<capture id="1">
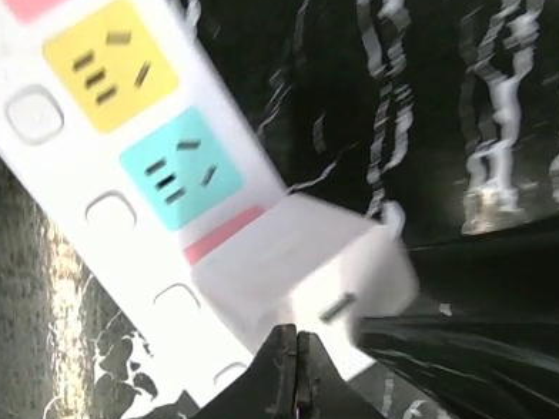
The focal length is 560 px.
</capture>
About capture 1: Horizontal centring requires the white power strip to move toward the right.
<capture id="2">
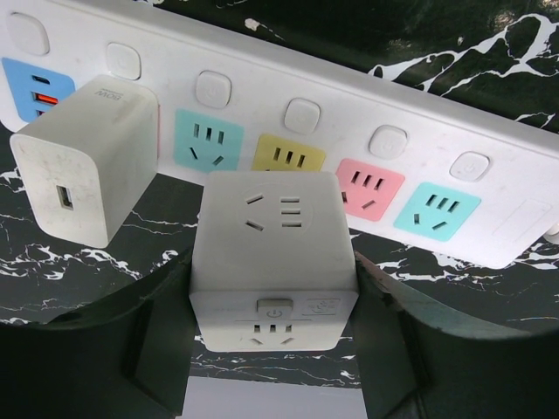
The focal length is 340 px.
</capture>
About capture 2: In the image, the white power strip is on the right.
